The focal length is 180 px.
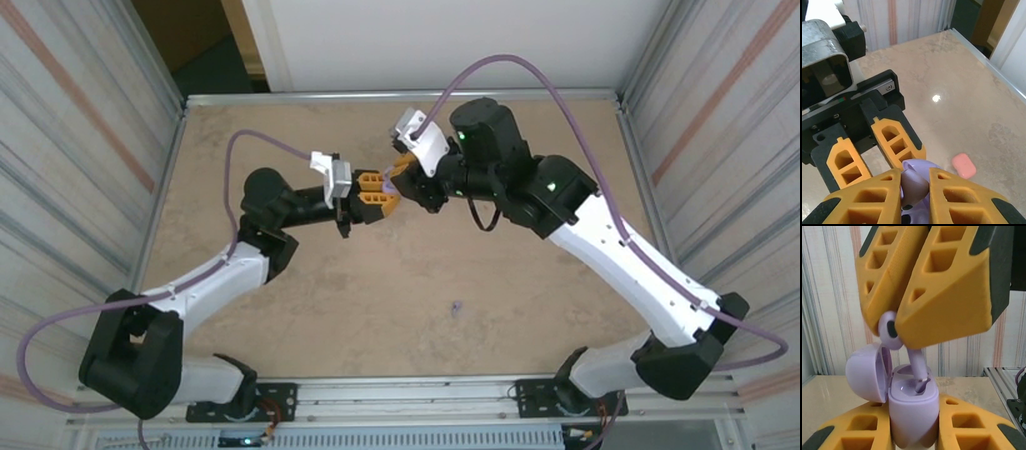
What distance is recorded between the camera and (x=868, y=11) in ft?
2.083

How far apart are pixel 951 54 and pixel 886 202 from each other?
2.314ft

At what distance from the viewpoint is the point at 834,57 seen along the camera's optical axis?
0.086 metres

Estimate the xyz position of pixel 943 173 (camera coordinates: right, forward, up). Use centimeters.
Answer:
(1.4, 8.4, -2.8)

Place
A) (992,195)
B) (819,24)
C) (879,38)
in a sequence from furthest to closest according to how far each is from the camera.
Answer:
(879,38) → (819,24) → (992,195)

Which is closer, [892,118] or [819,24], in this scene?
[819,24]

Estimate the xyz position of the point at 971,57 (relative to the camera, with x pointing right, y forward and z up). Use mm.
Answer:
(220, 702, 211)

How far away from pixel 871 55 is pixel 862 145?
1.853 ft

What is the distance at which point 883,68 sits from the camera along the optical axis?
64.1 centimetres

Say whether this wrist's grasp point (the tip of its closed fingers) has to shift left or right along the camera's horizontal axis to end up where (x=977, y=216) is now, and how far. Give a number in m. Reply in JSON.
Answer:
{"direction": "right", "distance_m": 0.020}

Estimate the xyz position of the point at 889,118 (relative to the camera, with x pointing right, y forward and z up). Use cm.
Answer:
(-1.8, 13.6, -0.5)

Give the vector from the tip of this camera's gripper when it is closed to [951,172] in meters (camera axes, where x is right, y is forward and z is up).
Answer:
(0.092, 0.359, -0.115)

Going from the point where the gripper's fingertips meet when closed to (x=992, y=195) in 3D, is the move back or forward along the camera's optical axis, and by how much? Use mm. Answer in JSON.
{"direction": "back", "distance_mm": 29}

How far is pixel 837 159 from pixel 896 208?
2.96 inches

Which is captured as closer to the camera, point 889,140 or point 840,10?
point 840,10

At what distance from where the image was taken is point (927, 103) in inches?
22.27

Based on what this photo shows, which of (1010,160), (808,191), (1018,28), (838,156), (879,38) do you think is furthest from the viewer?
(879,38)

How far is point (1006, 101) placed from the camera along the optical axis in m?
0.589

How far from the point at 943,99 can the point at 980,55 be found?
0.279 meters

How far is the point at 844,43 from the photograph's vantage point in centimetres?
10.0

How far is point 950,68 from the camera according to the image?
2.167 feet

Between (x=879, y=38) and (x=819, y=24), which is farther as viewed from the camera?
(x=879, y=38)

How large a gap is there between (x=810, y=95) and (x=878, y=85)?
6.4 centimetres

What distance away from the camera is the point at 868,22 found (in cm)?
66.5

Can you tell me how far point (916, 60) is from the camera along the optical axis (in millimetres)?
673

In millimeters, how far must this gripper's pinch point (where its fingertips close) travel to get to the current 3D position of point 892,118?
53
